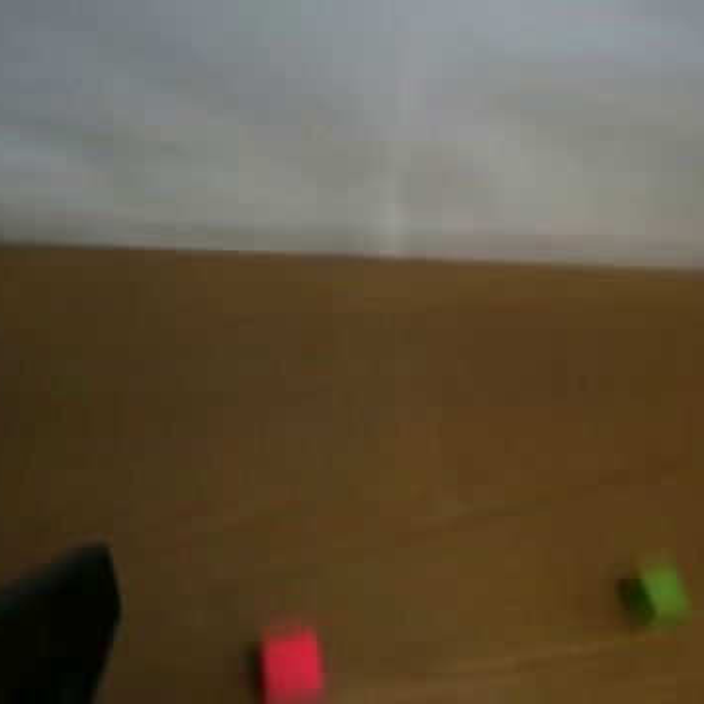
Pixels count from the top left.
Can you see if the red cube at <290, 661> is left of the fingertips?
yes
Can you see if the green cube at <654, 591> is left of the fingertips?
no
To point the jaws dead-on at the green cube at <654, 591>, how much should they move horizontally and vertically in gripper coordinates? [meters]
right by 0.141m and down by 0.228m
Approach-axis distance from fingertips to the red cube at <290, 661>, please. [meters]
0.136m
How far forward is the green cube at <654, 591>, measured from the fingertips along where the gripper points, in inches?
8.5in
